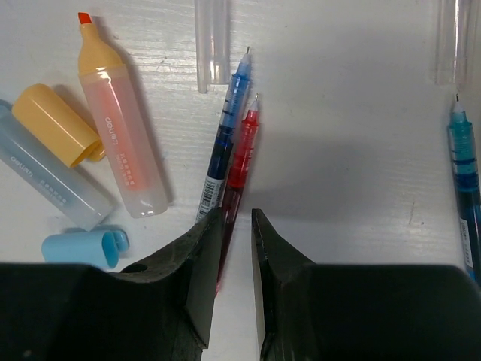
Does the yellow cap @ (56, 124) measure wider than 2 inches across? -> no
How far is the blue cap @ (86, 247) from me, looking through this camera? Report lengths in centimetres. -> Its depth is about 16.5 centimetres.
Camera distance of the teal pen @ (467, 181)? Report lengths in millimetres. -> Estimated at 145 millimetres.
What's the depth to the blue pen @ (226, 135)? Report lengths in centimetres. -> It's 14.9 centimetres away.
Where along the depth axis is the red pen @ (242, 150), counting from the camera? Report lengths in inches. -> Roughly 6.0 inches from the viewpoint.
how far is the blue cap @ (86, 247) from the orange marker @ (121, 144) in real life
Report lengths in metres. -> approx 0.064 metres
